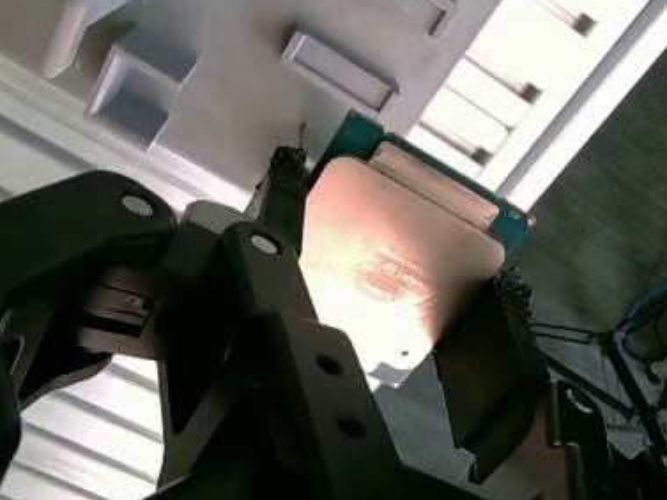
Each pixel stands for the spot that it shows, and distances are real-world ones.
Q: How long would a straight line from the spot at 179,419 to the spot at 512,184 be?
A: 31.0 centimetres
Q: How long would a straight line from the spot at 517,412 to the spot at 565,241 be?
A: 130.7 centimetres
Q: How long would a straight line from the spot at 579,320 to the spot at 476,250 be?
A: 140.3 centimetres
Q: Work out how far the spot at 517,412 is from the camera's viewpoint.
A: 12.5 centimetres
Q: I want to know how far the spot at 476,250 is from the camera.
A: 14.4 centimetres
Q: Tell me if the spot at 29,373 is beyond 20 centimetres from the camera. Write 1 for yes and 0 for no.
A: 0
